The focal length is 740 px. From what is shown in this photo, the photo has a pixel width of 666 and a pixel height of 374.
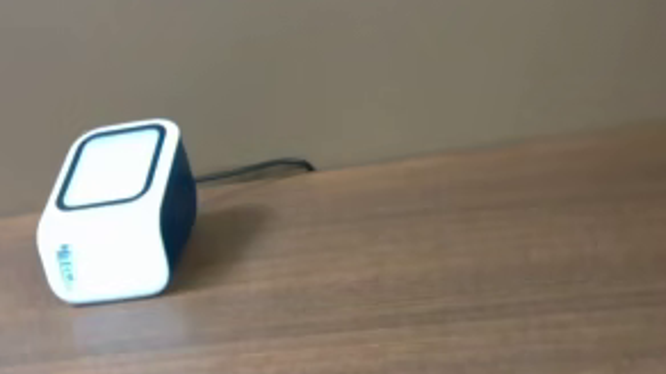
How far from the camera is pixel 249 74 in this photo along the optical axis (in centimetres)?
61.2

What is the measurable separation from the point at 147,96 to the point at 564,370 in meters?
0.42

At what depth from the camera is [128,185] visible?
517mm

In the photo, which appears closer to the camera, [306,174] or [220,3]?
[220,3]

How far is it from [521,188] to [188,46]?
0.29 meters

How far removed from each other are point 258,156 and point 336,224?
0.425 ft

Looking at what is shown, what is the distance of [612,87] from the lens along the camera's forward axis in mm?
583

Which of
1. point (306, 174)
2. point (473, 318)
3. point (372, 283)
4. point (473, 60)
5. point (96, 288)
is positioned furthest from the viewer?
point (306, 174)

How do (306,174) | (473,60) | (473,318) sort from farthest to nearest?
1. (306,174)
2. (473,60)
3. (473,318)

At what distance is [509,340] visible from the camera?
0.39 meters

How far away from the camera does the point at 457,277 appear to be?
45.3 centimetres

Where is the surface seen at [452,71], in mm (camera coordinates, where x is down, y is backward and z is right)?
(-93, -591, 97)

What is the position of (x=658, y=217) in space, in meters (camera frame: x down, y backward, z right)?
(0.020, -0.462, 0.208)

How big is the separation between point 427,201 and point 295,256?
10.7 centimetres

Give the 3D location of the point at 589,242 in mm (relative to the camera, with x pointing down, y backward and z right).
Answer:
(35, -455, 161)

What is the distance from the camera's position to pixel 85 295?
0.52m

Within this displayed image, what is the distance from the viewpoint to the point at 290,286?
0.48m

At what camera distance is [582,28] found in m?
0.56

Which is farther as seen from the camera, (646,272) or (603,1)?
(603,1)

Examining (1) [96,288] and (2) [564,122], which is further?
(2) [564,122]

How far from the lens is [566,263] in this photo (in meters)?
0.44

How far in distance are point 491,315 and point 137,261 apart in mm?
236

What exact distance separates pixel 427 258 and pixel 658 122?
0.816 ft
